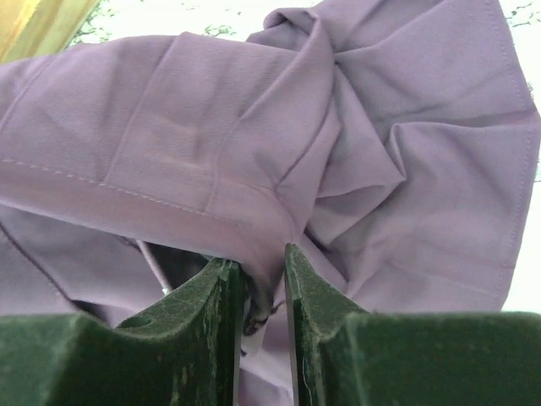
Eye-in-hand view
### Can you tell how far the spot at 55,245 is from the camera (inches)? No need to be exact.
About 7 in from the camera.

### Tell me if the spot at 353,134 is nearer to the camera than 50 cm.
Yep

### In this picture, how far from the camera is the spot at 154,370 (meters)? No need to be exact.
About 0.05 m.

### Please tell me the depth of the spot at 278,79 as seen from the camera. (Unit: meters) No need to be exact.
0.19 m.

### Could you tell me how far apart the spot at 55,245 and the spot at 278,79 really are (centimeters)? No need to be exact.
About 14 cm, straight-line.

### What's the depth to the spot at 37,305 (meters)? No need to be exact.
Somewhere near 0.18 m.

